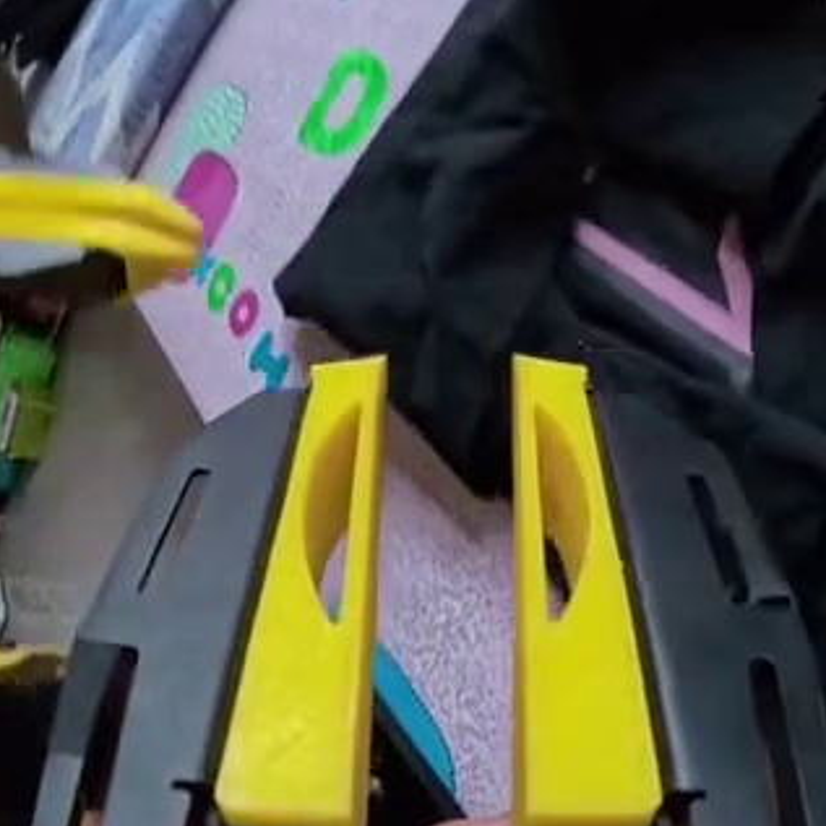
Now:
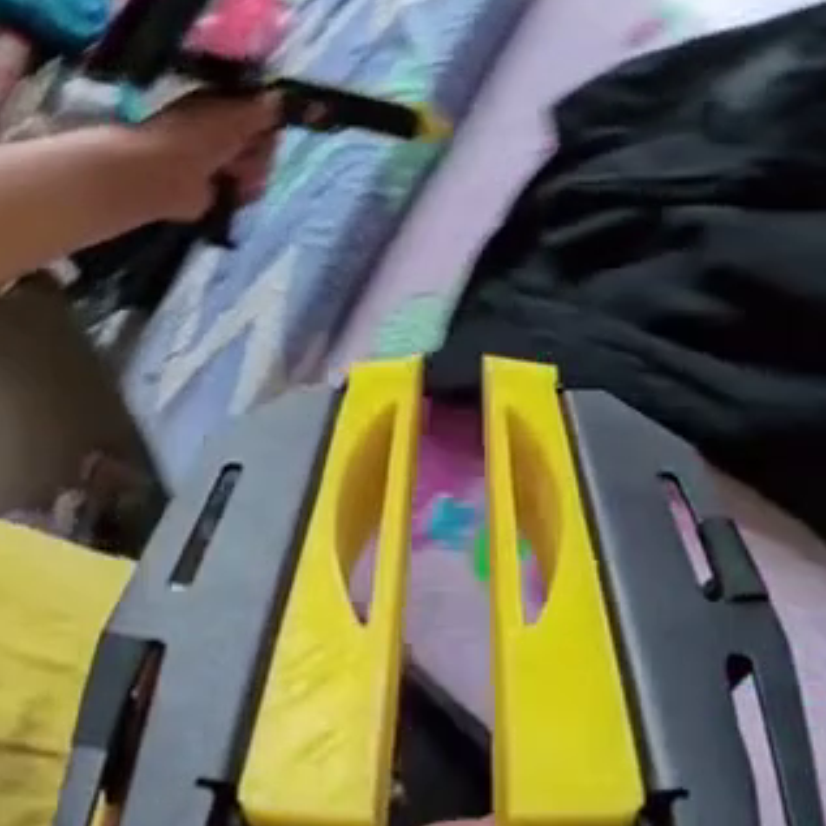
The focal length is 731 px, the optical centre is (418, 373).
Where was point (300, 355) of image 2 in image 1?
[137, 127]
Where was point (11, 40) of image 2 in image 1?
out of view
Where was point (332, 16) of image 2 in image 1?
out of view
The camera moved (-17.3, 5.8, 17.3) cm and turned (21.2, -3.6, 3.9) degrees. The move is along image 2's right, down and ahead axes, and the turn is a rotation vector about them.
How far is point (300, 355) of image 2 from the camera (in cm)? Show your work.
In image 1: (137, 127)
Lens distortion: too large to triangulate
Depth by eye ≈ 68.6 cm
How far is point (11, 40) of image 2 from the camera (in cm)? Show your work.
In image 1: out of view, so can't triangulate
Depth by eye ≈ 203.2 cm
